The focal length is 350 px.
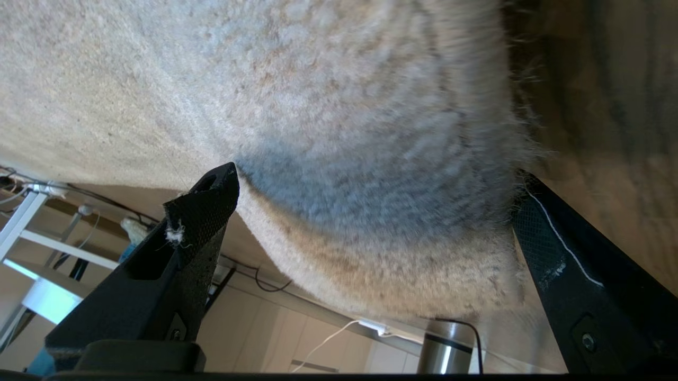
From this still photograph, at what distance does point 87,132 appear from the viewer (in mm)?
329

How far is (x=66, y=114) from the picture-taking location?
0.971ft

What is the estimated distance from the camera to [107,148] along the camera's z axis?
0.36m

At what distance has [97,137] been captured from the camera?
33.3 cm

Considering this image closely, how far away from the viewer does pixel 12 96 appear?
0.30m

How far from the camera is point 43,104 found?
295 millimetres
